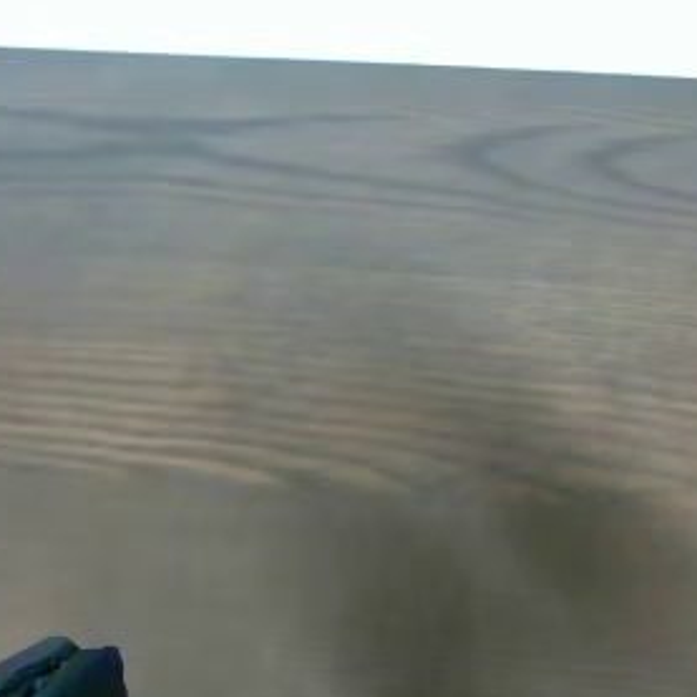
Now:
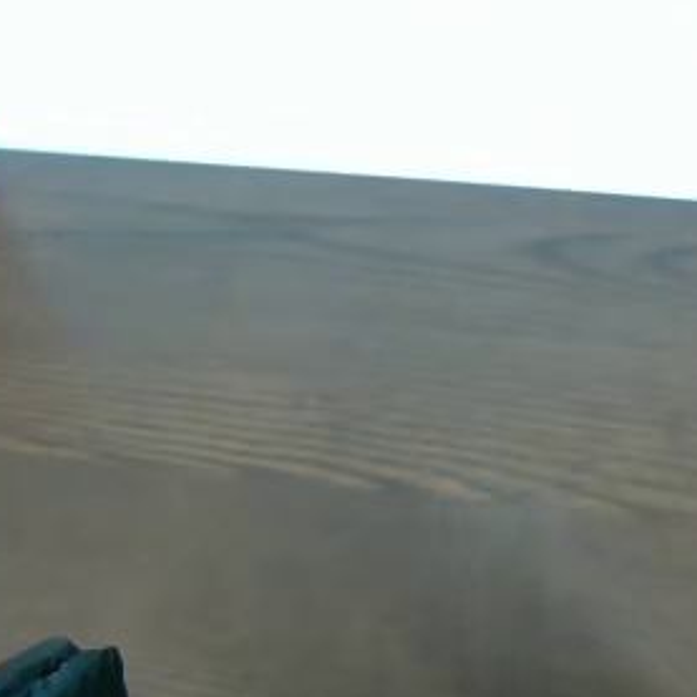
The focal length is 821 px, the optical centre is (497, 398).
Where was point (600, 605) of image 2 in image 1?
[529, 615]
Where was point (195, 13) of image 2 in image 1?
out of view
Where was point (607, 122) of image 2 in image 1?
out of view
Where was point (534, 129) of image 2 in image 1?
out of view
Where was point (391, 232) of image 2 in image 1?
[292, 138]
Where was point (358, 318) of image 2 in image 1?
[257, 259]
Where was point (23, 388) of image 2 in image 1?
out of view
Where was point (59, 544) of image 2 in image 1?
out of view
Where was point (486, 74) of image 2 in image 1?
out of view
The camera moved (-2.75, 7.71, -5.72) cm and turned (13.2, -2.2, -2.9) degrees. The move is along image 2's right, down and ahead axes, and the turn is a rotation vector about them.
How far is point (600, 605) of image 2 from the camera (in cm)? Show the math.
Same point in image 1: (529, 615)
Lens distortion: small
Without the rotation = (529, 615) rotated by (-13.2, 2.2, 2.9) degrees = (548, 838)
Disparity in y = 838 - 605 = 233 px
Pixels from centre = 838 - 398 = 440 px
Depth = (focal length × move down - pixels from centre × move ahead) / disparity = (821 × 7.71 - 440 × (-5.72)) / 233 = (6329.91 - (-2516.8)) / 233 = 8846.71 / 233 = 38.0 cm
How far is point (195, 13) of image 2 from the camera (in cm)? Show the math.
Same point in image 1: out of view, so can't triangulate
Depth ≈ 62.7 cm
